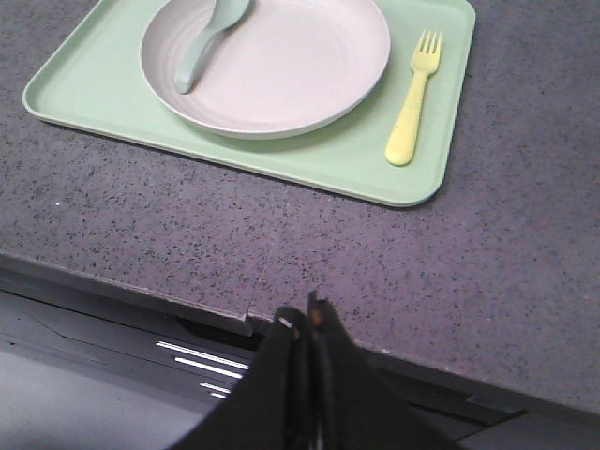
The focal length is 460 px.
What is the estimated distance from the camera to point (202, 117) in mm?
401

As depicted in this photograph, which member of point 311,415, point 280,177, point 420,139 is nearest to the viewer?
point 311,415

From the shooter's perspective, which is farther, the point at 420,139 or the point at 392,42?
the point at 392,42

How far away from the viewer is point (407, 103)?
0.402 meters

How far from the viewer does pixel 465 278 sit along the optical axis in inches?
12.84

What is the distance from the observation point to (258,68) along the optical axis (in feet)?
1.433

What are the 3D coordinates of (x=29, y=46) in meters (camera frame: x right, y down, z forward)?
(-0.272, -0.171, 0.474)

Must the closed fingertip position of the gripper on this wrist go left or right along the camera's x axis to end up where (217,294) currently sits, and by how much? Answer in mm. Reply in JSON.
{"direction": "left", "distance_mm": 59}

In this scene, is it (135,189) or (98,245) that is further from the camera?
(135,189)

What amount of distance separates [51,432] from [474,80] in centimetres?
119.1

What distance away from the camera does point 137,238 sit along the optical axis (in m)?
0.352

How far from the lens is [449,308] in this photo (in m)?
0.315

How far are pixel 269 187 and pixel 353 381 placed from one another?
30.2cm

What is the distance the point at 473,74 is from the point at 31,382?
1233mm

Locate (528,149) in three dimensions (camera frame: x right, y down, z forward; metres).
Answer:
(0.190, -0.053, 0.383)

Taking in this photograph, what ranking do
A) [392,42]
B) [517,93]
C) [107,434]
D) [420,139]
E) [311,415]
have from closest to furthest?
[311,415] < [420,139] < [517,93] < [392,42] < [107,434]

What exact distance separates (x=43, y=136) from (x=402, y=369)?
355mm

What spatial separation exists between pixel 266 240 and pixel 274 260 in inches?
0.70

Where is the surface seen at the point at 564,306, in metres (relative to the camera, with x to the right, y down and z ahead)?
(0.180, 0.062, 0.314)

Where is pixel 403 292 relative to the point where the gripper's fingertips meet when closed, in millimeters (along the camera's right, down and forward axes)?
(71, 23, 207)

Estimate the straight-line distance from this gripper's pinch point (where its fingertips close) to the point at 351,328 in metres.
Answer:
0.203

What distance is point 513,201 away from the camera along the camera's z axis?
35.8 centimetres

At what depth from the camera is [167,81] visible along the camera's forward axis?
1.379ft

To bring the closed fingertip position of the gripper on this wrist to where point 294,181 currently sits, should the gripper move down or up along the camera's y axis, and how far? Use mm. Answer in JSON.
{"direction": "up", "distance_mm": 58}

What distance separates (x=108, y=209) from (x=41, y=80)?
16.5cm

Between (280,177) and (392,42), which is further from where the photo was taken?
(392,42)

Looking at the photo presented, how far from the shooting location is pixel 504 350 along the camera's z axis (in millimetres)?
300
